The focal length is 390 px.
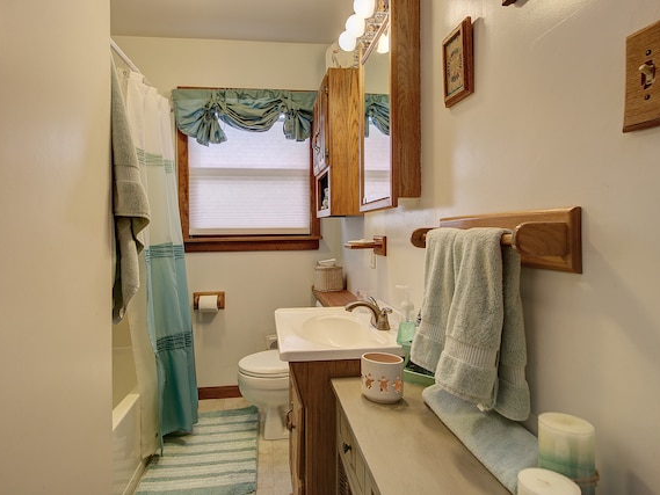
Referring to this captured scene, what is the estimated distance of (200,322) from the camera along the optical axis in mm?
2831

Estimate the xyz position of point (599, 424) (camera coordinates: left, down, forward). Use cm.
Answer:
(-44, 29, 65)

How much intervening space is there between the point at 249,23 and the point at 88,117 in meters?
1.85

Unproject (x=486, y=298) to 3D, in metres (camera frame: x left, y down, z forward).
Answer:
(-0.30, 0.10, 0.77)

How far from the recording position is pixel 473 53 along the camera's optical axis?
1.02 m

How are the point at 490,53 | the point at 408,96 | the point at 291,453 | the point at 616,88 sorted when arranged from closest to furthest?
the point at 616,88 → the point at 490,53 → the point at 408,96 → the point at 291,453

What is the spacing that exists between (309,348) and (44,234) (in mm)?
757

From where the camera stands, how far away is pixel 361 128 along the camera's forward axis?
5.83 ft

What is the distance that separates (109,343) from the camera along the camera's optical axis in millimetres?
1277

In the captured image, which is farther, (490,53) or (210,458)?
(210,458)

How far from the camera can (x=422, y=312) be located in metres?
0.96

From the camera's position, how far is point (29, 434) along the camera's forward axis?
33.3 inches

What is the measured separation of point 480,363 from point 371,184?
1.07 m

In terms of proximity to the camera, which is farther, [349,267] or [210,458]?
[349,267]

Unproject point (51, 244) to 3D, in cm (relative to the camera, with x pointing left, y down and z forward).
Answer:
(68, -1, 94)

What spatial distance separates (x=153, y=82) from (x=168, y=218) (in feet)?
3.99

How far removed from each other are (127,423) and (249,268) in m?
1.34

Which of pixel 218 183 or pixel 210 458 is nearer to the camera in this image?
pixel 210 458

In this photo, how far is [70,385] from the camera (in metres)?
1.02

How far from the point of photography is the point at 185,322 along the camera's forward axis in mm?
2286

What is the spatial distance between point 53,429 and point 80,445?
175mm

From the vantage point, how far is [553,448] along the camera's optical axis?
0.60 metres

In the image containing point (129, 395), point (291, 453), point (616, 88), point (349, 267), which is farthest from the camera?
point (349, 267)
